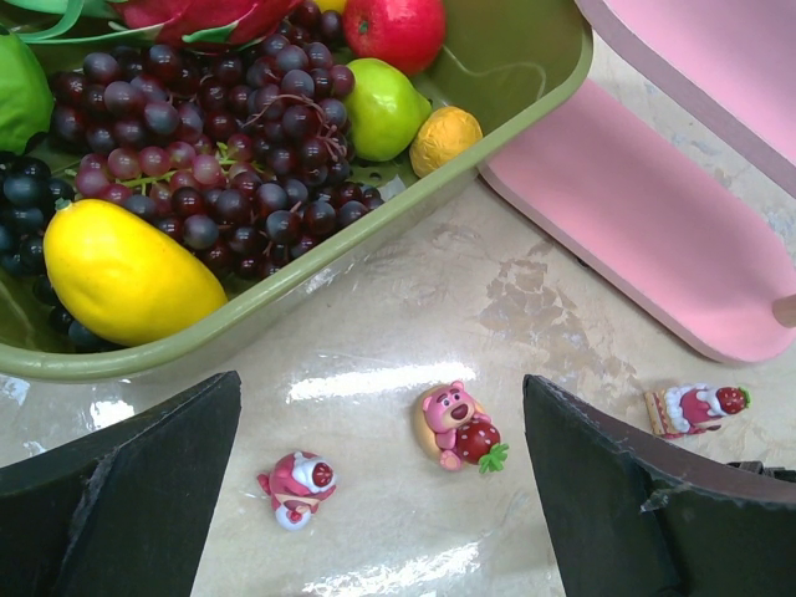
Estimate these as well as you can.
I'd like to know which is nearer the camera: the red apple near (396,31) or the pink-white figurine near (302,479).
The pink-white figurine.
Give me the depth of the yellow mango near (128,282).
23 cm.
how wide would u say the strawberry near (479,447) is
3 cm.
What's the length of the vector from the strawberry near (479,447) to the red apple near (396,31)?
30 cm.
